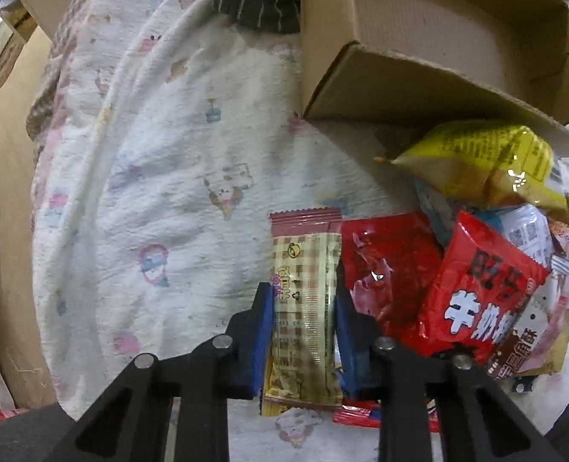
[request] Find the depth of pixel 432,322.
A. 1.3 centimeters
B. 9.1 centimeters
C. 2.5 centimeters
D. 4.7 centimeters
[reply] B.
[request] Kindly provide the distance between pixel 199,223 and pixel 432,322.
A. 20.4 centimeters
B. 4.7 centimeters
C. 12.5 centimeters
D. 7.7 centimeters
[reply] C.
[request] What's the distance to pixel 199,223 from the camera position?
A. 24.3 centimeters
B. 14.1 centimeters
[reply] B.
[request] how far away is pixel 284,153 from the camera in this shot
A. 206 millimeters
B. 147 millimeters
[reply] B.
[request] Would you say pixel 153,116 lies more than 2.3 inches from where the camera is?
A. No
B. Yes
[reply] B.
